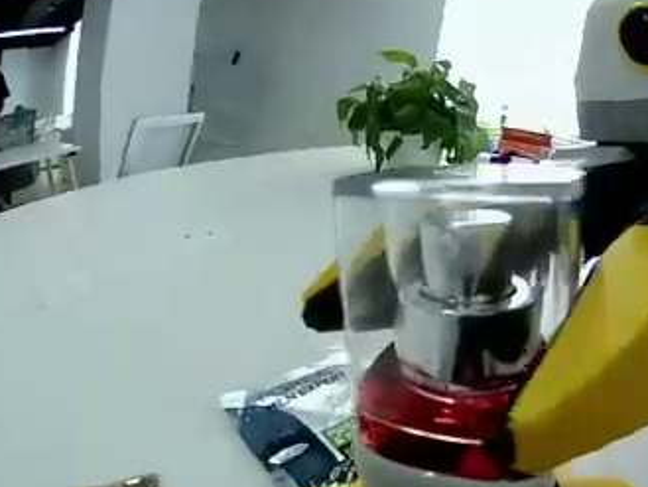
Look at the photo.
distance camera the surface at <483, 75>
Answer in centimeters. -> Estimated at 225.1 cm.
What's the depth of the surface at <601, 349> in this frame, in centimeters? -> Somewhere near 4.1 cm.
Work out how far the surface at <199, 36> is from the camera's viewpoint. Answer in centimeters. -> Depth: 349.9 cm.
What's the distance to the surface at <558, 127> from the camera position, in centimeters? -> I'd say 204.7 cm.
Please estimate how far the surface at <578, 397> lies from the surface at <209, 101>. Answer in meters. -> ~3.887 m
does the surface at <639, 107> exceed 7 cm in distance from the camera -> yes
